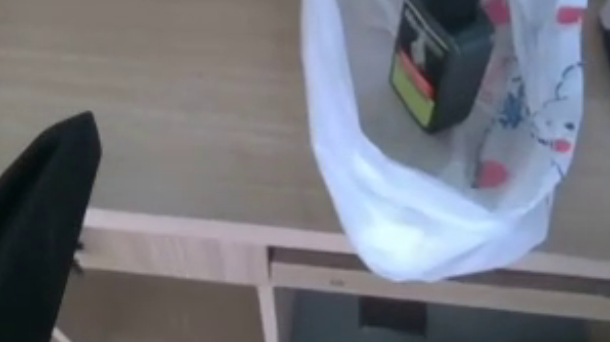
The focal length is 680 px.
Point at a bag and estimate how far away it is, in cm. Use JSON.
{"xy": [377, 189], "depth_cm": 38.6}
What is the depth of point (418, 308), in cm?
117.4
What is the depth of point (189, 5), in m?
0.573
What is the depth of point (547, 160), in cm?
39.9
